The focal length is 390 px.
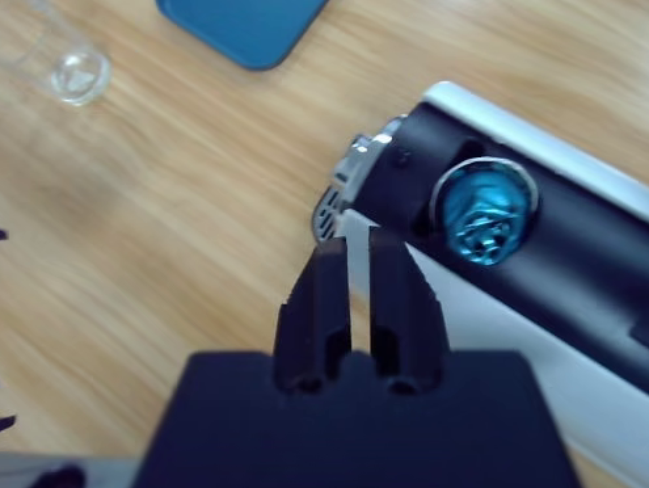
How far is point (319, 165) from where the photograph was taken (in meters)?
0.383

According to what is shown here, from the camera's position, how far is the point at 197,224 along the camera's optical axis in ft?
1.302

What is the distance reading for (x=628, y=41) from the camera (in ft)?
1.127

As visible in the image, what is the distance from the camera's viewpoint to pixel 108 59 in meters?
0.448

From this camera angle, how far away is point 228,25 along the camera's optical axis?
0.422 meters

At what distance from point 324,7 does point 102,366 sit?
422 millimetres

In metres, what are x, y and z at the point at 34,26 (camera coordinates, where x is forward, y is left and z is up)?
(0.477, 0.335, 0.251)

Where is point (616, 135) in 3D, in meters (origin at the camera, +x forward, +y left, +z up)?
(0.332, -0.262, 0.098)

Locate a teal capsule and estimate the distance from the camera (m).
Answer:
(487, 211), 0.125 m

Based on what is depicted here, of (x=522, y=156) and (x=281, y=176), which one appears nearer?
(x=522, y=156)

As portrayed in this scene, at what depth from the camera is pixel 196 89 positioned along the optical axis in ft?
1.383

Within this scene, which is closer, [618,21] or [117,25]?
[618,21]

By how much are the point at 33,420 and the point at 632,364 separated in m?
0.500

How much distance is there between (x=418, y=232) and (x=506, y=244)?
3.0 centimetres

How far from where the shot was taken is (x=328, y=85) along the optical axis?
394 mm

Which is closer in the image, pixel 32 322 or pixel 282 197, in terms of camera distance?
pixel 282 197

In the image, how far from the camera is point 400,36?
389mm

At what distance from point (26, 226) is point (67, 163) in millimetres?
79
